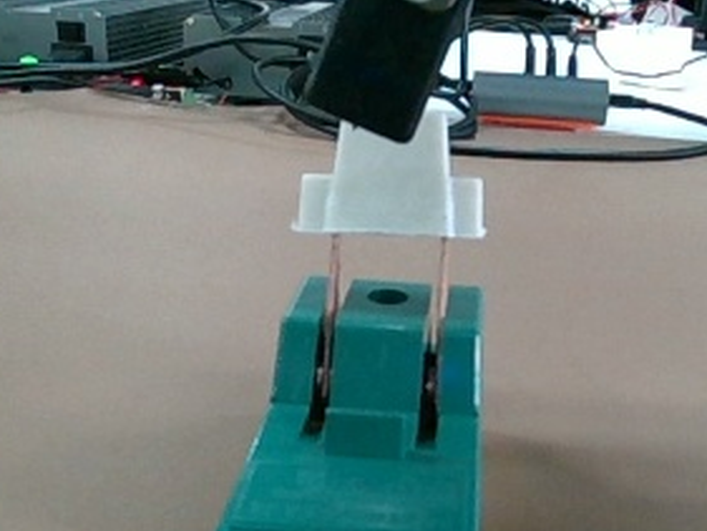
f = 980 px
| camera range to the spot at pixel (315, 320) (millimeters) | 199 |
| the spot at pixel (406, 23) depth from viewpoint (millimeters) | 167 |
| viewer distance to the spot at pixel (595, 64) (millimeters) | 974 |
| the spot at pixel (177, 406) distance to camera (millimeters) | 265 |
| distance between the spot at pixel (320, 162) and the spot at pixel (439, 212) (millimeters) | 344 |
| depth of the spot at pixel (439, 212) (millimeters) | 188 |
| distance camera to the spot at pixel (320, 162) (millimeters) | 528 |
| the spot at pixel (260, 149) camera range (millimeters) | 555 |
